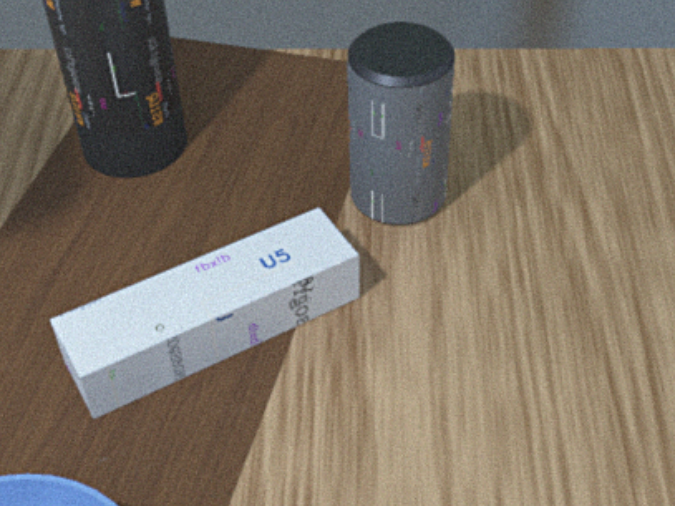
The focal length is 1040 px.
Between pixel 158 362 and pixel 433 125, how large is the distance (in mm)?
219

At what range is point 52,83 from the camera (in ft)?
2.694

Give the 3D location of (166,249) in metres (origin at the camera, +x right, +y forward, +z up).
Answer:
(-0.113, 0.690, 0.002)

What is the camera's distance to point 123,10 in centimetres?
64.7

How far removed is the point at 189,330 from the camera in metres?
0.592

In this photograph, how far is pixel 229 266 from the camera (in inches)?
24.52

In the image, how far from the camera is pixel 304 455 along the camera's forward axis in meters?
0.578

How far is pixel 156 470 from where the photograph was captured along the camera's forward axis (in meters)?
0.573

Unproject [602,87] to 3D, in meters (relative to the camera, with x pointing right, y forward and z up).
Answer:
(0.205, 0.801, 0.128)

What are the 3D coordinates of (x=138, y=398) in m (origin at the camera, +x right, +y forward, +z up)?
(-0.115, 0.607, -0.084)

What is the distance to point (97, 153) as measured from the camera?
0.731m

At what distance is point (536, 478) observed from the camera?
0.564 meters

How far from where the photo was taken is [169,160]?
29.35 inches
